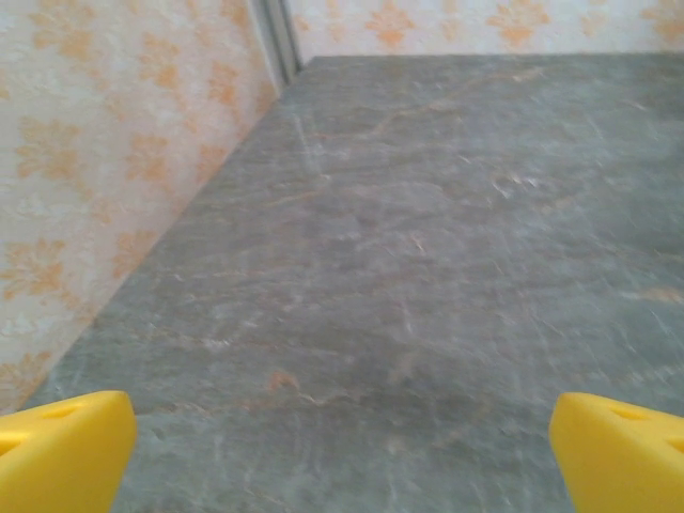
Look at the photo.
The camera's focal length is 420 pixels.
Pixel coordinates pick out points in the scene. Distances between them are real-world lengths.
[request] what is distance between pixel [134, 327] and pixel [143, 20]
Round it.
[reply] The segment joining pixel [134, 327] and pixel [143, 20] has a length of 11 in.
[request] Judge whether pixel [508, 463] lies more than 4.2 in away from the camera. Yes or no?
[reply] Yes.
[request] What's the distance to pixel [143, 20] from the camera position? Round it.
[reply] Seen from the camera, pixel [143, 20] lies at a depth of 15 in.
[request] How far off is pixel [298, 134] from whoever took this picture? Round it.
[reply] The image puts pixel [298, 134] at a depth of 17 in.
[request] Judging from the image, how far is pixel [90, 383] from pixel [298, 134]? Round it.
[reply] The estimated distance from pixel [298, 134] to pixel [90, 383] is 12 in.
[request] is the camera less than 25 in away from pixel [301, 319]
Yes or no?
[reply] Yes.
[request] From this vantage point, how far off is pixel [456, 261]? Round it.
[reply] The camera is separated from pixel [456, 261] by 12 in.
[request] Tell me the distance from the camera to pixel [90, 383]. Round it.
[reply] Along the camera's viewing axis, pixel [90, 383] is 11 in out.
